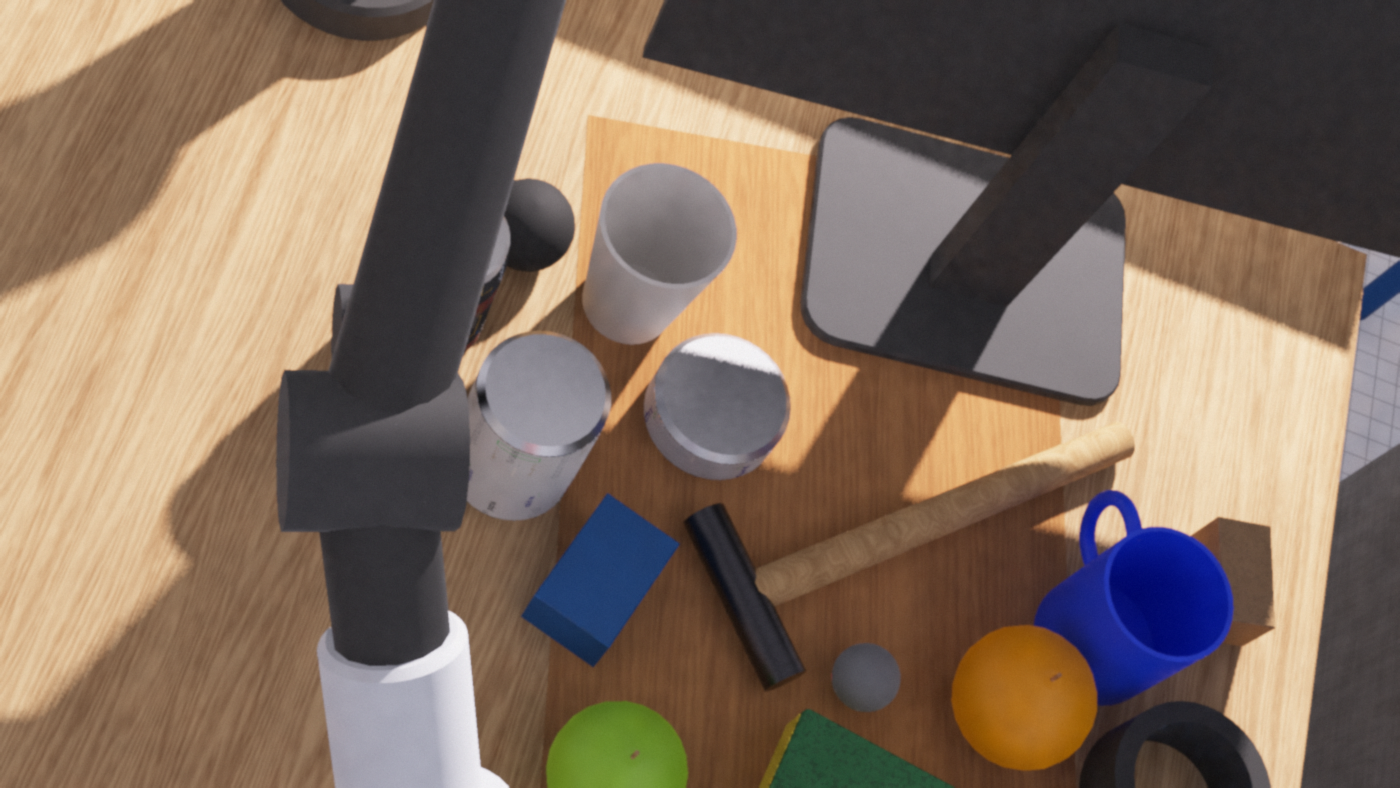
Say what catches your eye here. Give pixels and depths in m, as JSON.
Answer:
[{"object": "ball", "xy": [538, 225], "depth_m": 1.172}, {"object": "can", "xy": [717, 406], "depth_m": 1.177}]

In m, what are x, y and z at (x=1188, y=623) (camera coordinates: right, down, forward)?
(0.293, 0.138, 1.187)

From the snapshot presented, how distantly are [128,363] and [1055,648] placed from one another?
1.813ft

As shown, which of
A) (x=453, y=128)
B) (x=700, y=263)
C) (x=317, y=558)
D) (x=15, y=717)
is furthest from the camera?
(x=700, y=263)

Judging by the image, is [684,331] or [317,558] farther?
[684,331]

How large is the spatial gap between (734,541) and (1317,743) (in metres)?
0.67

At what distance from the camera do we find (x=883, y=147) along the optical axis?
4.317ft

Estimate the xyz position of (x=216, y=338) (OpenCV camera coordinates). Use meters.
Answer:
(-0.280, -0.032, 1.147)

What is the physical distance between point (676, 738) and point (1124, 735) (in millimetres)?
272

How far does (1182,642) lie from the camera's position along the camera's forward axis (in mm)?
1189

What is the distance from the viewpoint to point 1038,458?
48.69 inches

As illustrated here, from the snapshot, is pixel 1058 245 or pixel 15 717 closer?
pixel 15 717

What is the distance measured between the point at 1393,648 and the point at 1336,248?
333 millimetres

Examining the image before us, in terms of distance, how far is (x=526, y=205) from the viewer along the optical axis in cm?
117.3

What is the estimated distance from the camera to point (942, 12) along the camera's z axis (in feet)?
3.50

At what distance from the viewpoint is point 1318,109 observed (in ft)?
3.62

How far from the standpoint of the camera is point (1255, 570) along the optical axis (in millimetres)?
1226

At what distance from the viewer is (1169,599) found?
1.20 meters
